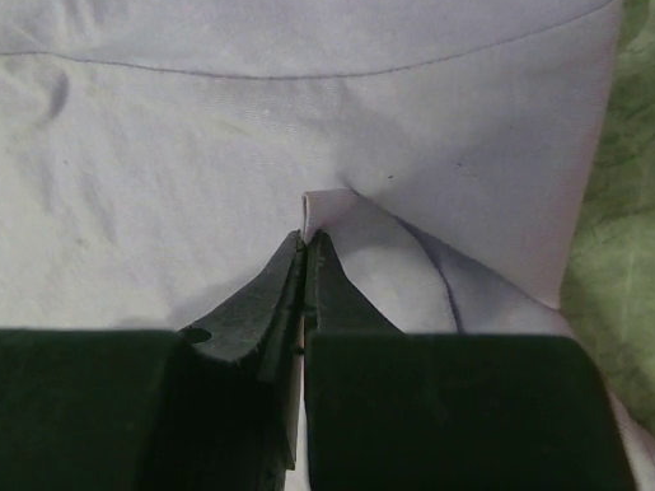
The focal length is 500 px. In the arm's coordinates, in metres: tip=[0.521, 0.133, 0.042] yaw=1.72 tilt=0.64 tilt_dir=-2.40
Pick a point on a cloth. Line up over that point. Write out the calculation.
Cloth: pixel (179, 57)
Going straight down, the gripper lands at: (337, 216)
Gap right in the image ≈ -0.057 m
Gap up in the image ≈ 0.050 m
Image right, in the arm's axes = (cos(yaw), sin(yaw)) = (cos(1.72), sin(1.72)) = (-0.149, 0.989)
Image up, in the arm's axes = (-sin(yaw), cos(yaw)) = (-0.989, -0.149)
Move = gap right * image right + gap up * image up = -0.057 * (-0.149, 0.989) + 0.050 * (-0.989, -0.149) = (-0.041, -0.064) m
Target = tip + move = (0.521, 0.133) + (-0.041, -0.064) = (0.480, 0.069) m
Length of the move = sqrt((-0.041)^2 + (-0.064)^2) = 0.076 m
Lined up already (within 0.02 m)? 0.076 >= 0.02, so no
